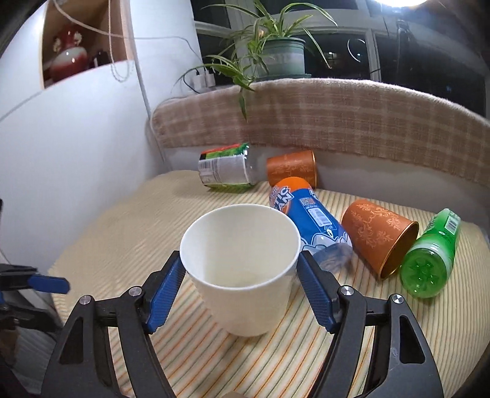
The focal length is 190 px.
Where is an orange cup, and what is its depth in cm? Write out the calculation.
Position in the image: (298, 163)
Edge pixels: (266, 168), (316, 168)
Size in the image = 316 - 266 = 50 px
Real size ≈ 8.4 cm
Distance from the camera = focal length * real size / size in the image = 190 * 8.4 / 50 = 31.9 cm
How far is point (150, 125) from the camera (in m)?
0.483
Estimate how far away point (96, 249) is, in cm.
27.4
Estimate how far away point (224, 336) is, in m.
0.146
